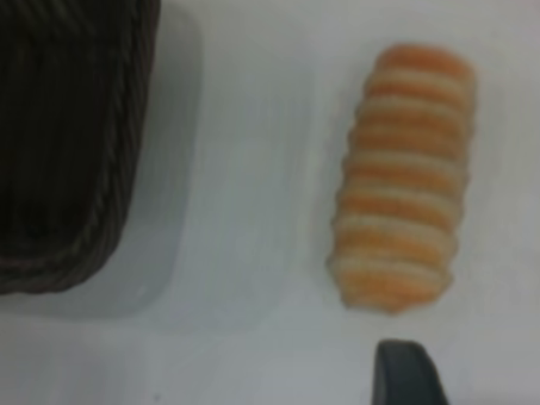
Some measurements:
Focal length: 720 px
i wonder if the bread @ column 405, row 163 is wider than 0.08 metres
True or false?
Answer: False
